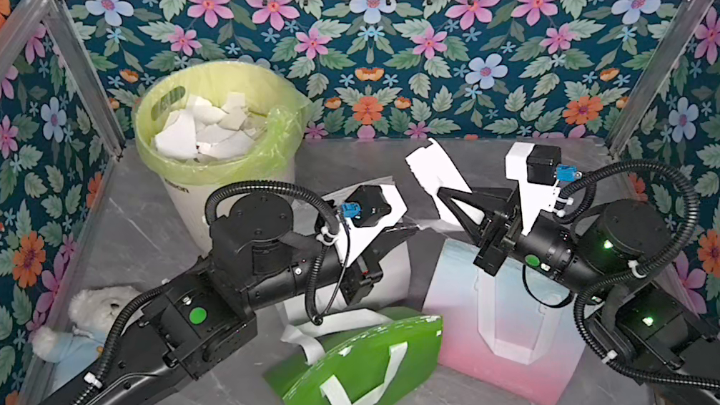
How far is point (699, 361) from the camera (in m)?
0.478
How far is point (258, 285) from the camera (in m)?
0.504
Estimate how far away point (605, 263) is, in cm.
49.5
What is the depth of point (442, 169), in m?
0.590
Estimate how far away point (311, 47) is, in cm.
107.7
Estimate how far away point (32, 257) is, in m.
0.962
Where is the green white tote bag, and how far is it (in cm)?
(349, 369), 68.7 cm
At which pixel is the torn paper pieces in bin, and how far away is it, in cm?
(228, 130), 90.7 cm
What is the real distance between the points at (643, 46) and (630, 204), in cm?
74.6
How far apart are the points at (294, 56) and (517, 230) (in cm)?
69.7
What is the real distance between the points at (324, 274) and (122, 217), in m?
0.726
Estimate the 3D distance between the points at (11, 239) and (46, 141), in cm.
21.1
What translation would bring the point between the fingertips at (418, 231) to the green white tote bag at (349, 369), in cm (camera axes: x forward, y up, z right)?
10.2, -18.9, -7.6
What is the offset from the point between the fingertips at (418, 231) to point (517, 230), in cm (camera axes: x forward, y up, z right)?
-4.5, 0.4, 9.5
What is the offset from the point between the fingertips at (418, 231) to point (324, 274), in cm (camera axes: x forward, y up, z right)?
-6.4, -3.8, -10.4
